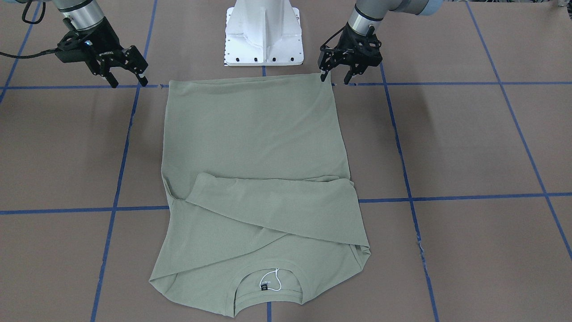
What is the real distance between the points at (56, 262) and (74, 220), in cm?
10.3
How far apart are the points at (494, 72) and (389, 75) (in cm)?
37.6
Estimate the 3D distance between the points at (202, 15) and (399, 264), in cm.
104.7
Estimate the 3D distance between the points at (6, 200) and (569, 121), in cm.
167.6
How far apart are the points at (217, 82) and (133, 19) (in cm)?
41.8
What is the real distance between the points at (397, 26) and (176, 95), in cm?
82.7
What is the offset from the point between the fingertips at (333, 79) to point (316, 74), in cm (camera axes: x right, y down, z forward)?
-4.2, -4.6, 9.9
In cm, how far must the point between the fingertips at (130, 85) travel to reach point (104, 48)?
12.8
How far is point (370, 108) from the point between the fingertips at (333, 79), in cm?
15.5
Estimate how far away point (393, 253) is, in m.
0.792
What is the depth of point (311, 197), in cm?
81.6
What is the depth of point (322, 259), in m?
0.779
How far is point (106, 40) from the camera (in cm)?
69.6
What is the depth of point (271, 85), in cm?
98.6
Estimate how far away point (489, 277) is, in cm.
78.1
